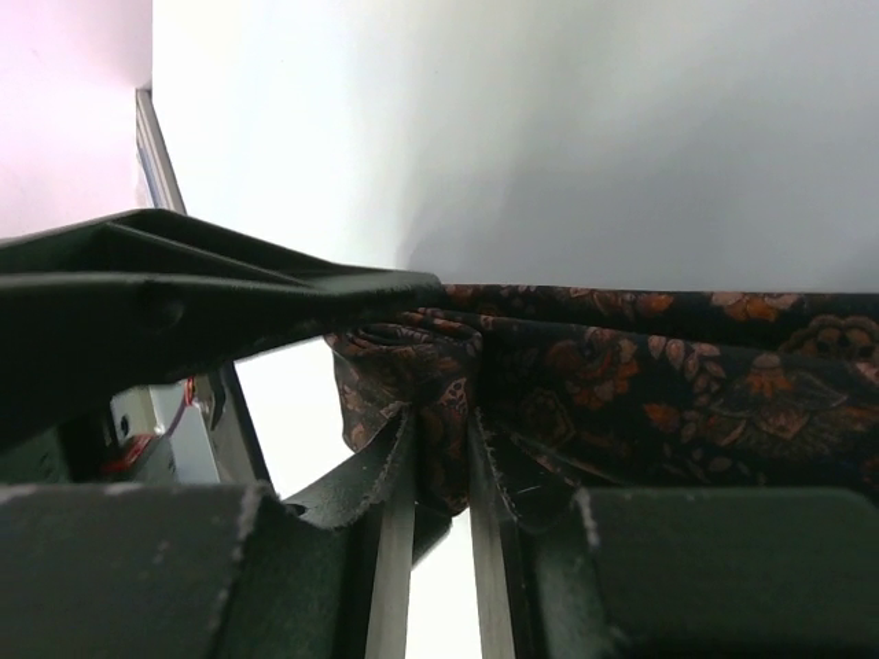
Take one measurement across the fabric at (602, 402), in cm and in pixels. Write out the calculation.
Real size ≈ 4.1 cm
Edges: (602, 290), (602, 475)
Apparent size = 475 - 290 = 185 px
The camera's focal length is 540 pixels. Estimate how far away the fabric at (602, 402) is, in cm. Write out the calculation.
Distance from the camera = focal length · real size / apparent size = 540 · 4.1 / 185 = 12.0 cm
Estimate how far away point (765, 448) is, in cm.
9.4
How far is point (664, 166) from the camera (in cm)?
10.5
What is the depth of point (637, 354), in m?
0.110
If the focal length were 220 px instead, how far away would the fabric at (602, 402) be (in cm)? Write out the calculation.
Distance from the camera = focal length · real size / apparent size = 220 · 4.1 / 185 = 4.9 cm
